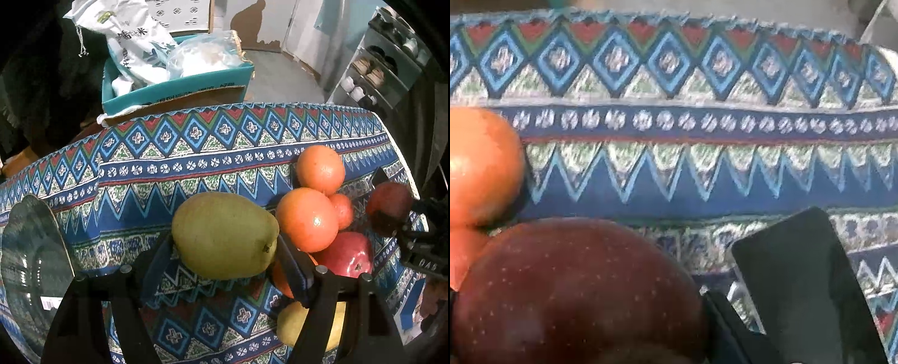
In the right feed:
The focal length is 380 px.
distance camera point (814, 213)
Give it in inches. around 8.8 inches
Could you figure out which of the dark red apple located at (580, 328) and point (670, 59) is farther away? point (670, 59)
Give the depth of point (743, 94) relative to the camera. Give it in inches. around 9.9 inches
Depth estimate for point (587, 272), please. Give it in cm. around 8.3 centimeters
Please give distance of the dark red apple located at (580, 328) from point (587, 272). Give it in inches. around 0.5 inches
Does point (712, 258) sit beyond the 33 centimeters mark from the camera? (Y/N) N
